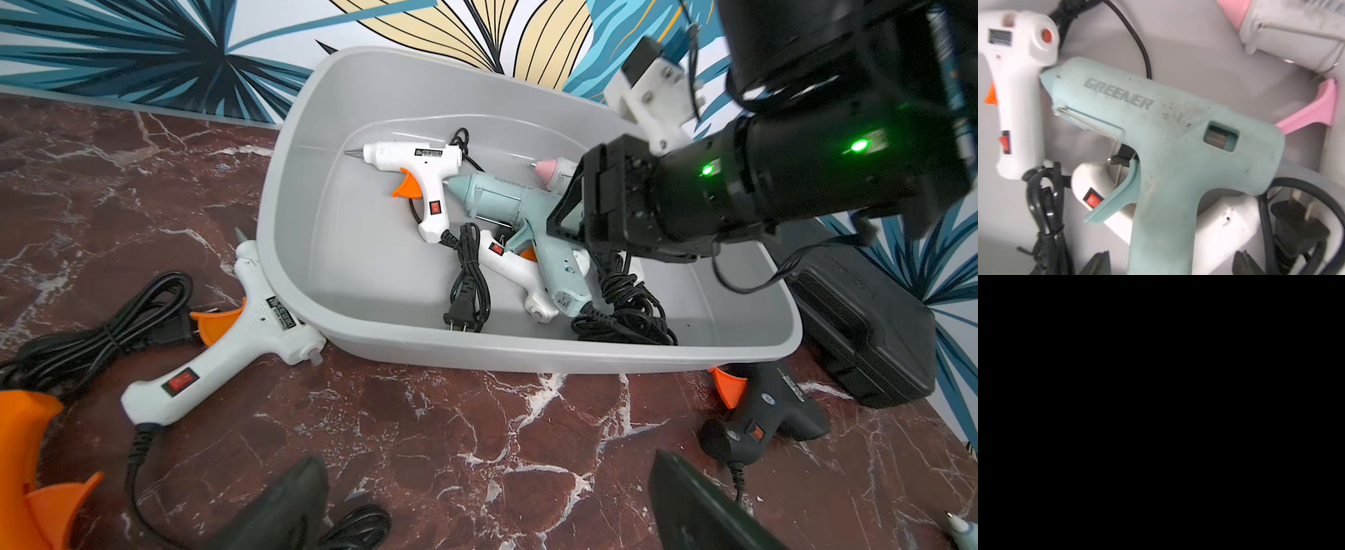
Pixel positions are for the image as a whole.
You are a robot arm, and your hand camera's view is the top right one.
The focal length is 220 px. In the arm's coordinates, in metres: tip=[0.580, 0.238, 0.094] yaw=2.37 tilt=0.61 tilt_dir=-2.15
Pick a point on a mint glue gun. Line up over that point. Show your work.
Mint glue gun: pixel (1167, 138)
Going straight down, the gripper lands at: (1176, 248)
Error right in the image ≈ -0.004 m
Error up in the image ≈ 0.055 m
Image right, in the arm's axes = (cos(yaw), sin(yaw)) = (cos(2.37), sin(2.37)) = (-0.717, 0.697)
Image up, in the arm's axes = (-sin(yaw), cos(yaw)) = (-0.697, -0.717)
Move = error right × image right + error up × image up = -0.004 × (-0.717, 0.697) + 0.055 × (-0.697, -0.717) = (-0.035, -0.042) m
New position = tip + move = (0.580, 0.238) + (-0.035, -0.042) = (0.545, 0.196) m
Length of the move = √((-0.035)² + (-0.042)²) = 0.055 m
Already lined up (within 0.02 m)? 0.055 ≥ 0.02, so no
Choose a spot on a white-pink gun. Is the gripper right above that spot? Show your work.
White-pink gun: pixel (1333, 51)
Going straight down, the gripper lands at: (1176, 248)
Error right in the image ≈ 0.088 m
Error up in the image ≈ 0.101 m
Image right, in the arm's axes = (cos(yaw), sin(yaw)) = (cos(2.37), sin(2.37)) = (-0.717, 0.697)
Image up, in the arm's axes = (-sin(yaw), cos(yaw)) = (-0.697, -0.717)
Move = error right × image right + error up × image up = 0.088 × (-0.717, 0.697) + 0.101 × (-0.697, -0.717) = (-0.133, -0.011) m
New position = tip + move = (0.580, 0.238) + (-0.133, -0.011) = (0.447, 0.227) m
Length of the move = √((-0.133)² + (-0.011)²) = 0.133 m
Lined up (within 0.02 m)? 0.133 ≥ 0.02, so no
